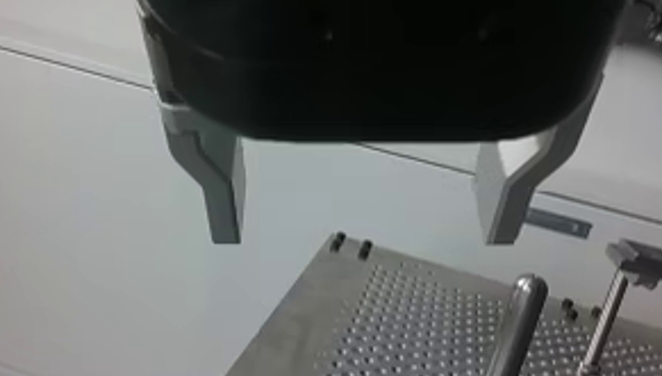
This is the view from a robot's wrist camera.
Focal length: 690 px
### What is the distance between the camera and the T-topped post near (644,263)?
50 cm

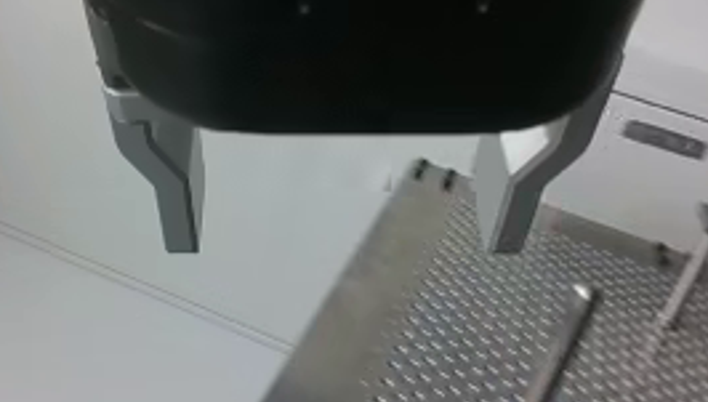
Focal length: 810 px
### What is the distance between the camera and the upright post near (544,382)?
38 cm

